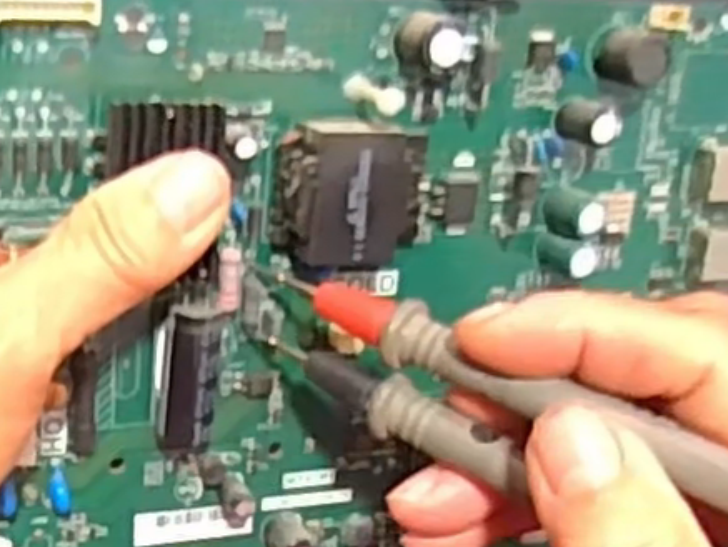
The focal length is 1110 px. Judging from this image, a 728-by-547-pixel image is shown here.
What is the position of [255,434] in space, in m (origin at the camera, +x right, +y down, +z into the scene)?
(-0.028, 0.039, 0.272)

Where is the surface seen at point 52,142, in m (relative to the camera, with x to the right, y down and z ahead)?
(-0.067, -0.028, 0.227)

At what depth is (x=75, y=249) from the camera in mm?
208

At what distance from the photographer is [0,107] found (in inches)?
8.65

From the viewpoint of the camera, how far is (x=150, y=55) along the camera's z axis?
231 mm

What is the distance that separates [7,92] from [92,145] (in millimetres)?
22

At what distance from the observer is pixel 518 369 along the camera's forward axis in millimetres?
215

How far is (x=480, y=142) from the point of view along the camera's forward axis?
0.902ft

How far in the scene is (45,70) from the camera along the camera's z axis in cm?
22.2

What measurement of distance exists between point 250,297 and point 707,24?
13.3cm

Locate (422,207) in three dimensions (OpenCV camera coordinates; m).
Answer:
(0.012, -0.016, 0.271)

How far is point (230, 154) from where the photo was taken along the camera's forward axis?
235 millimetres

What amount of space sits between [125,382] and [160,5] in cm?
8.7

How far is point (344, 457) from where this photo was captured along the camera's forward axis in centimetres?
28.6

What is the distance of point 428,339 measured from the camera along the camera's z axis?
229 mm
